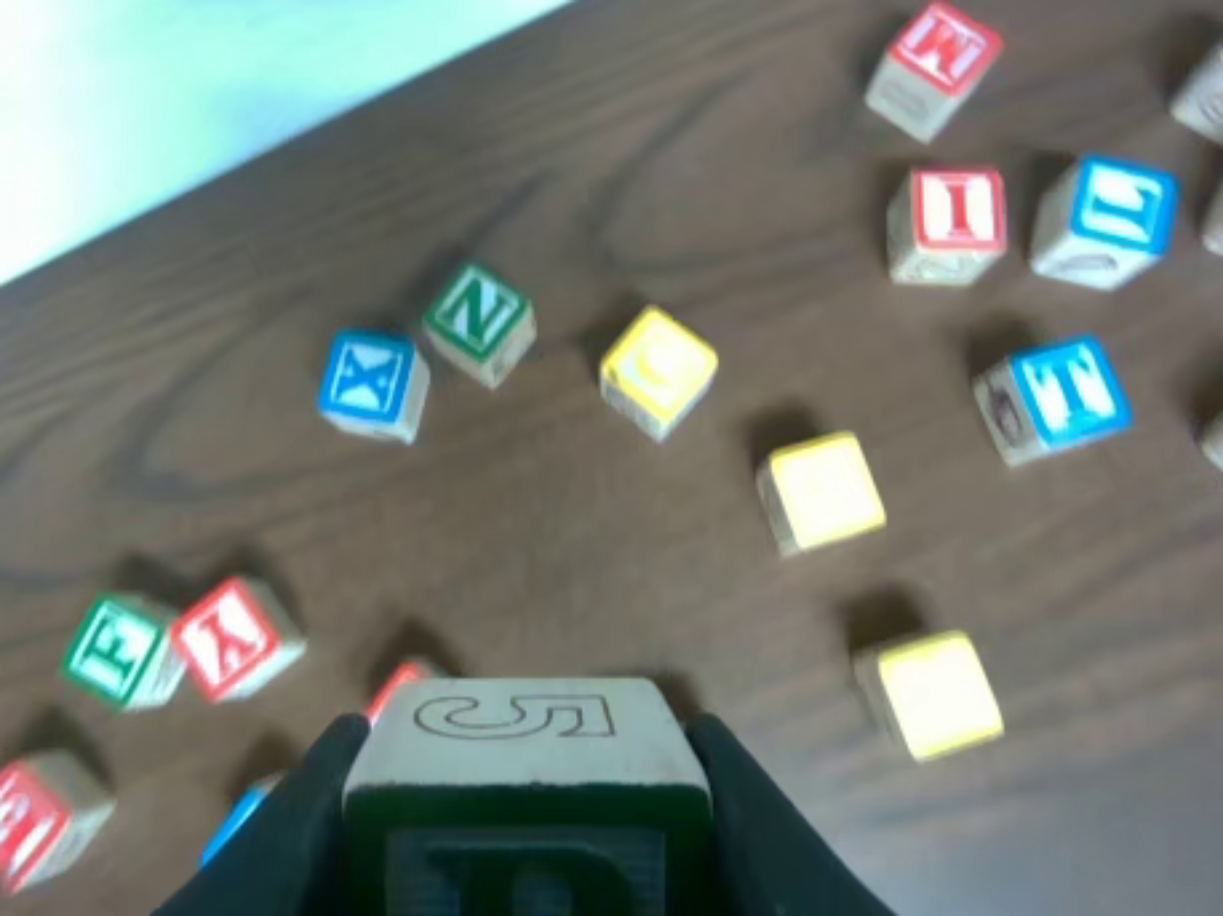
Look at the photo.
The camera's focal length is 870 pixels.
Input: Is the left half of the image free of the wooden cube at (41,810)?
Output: no
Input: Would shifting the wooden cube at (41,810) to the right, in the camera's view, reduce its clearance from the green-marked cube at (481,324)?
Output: yes
